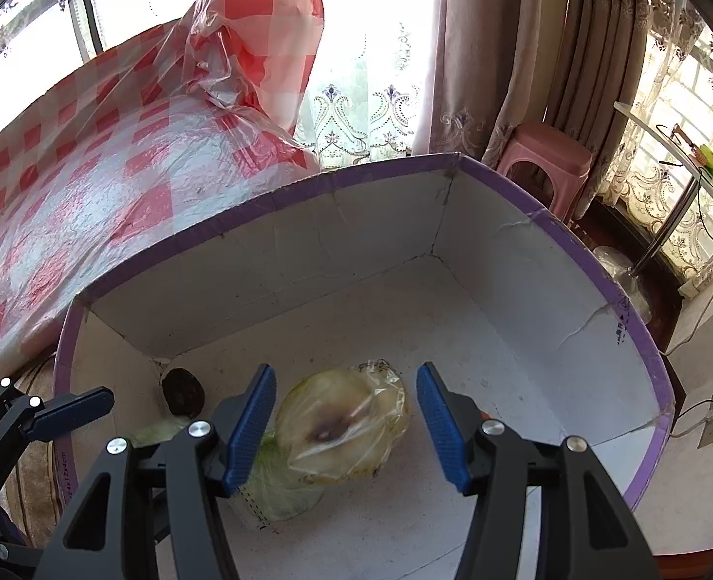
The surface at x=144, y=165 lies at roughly 9 inches from the camera.
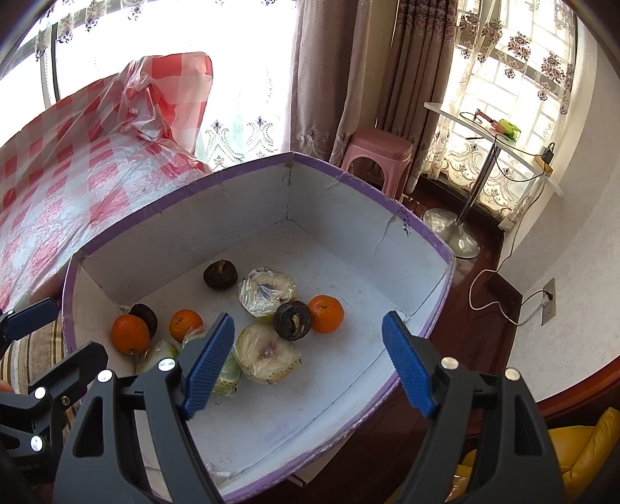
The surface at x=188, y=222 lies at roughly 10 inches from the camera.
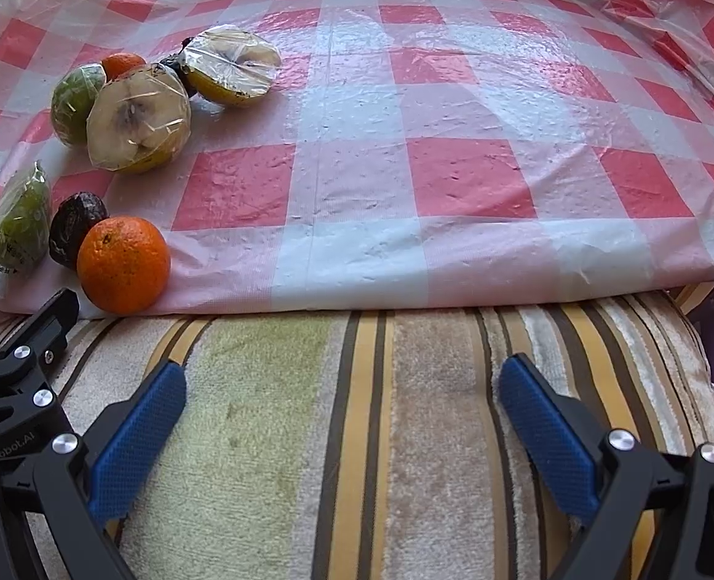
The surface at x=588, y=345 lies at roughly 5 inches from the camera.
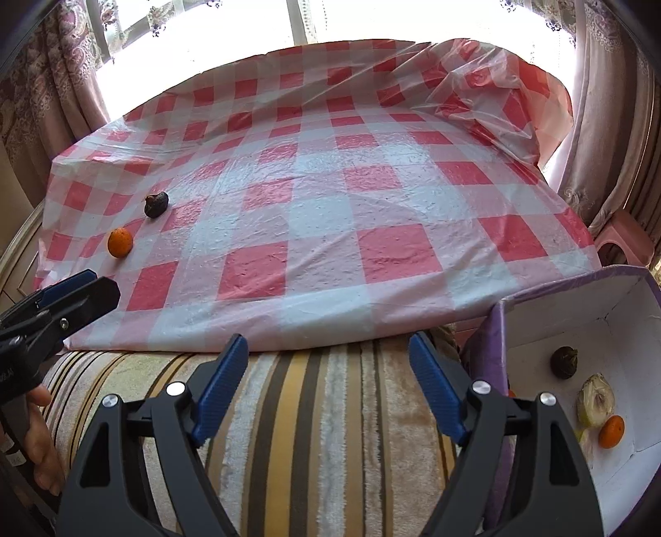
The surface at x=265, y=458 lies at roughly 4 inches from the camera.
